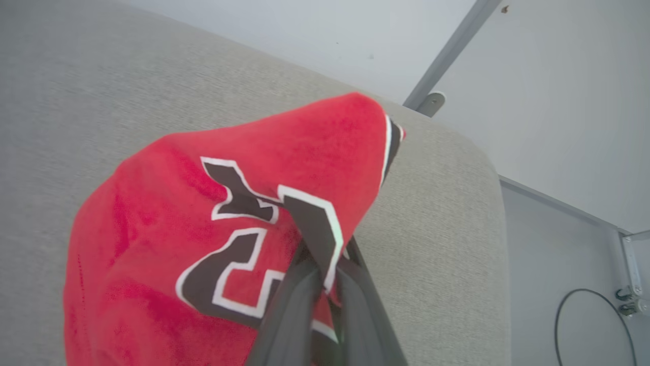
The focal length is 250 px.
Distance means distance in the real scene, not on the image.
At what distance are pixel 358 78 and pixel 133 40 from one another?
1.210 feet

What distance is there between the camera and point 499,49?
0.466 metres

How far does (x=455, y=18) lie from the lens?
14.89 inches

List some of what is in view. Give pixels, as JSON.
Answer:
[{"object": "grey metal post", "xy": [447, 56]}, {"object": "garment", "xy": [203, 203]}, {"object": "black cable", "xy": [557, 316]}]

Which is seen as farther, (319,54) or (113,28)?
(319,54)

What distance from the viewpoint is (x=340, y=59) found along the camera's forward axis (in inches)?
18.56

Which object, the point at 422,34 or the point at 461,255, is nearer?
the point at 461,255

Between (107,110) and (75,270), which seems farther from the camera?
(107,110)

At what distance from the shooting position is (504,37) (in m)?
0.448

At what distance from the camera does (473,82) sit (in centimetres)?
53.5

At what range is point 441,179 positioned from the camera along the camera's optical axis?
31.6 cm

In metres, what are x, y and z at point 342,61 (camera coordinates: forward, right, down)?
(0.475, 0.036, -0.231)

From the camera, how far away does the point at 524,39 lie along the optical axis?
0.443 m

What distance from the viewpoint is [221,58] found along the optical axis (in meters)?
0.300

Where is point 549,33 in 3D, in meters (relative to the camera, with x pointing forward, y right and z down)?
(0.424, 0.404, -0.267)

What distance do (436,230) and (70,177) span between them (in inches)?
13.74

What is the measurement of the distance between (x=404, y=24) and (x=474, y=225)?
325 mm

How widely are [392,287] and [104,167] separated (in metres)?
0.277
